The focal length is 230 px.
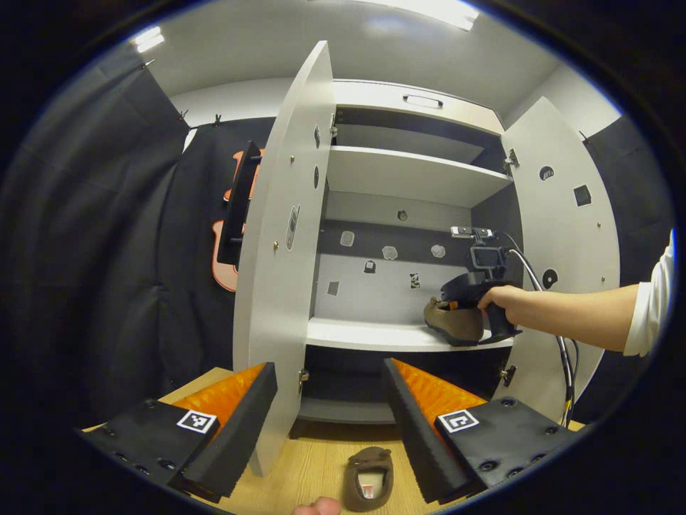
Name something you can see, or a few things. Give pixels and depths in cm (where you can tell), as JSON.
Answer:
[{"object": "wooden floor", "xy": [316, 457]}, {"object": "white shoe cabinet", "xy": [405, 178], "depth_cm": 61.5}]

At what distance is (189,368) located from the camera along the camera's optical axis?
30.24 inches

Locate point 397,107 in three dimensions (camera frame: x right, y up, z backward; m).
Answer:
(0.162, 0.476, -0.501)

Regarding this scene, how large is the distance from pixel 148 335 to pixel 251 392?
3.288 feet

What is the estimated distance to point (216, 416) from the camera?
62 mm

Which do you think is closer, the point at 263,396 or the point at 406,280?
the point at 263,396

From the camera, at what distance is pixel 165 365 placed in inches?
28.78

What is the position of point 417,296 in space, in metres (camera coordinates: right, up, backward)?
(0.246, -0.144, -0.713)

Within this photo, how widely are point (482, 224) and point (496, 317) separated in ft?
1.548

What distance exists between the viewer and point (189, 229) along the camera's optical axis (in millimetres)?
847

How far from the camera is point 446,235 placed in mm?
733

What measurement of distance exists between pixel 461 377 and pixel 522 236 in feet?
1.655

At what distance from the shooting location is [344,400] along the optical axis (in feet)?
1.607

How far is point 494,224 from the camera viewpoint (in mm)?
586

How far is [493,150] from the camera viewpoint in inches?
21.21

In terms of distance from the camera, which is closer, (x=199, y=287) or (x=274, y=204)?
(x=274, y=204)

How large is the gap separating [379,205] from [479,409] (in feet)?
2.450

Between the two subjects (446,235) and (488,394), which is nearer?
(488,394)
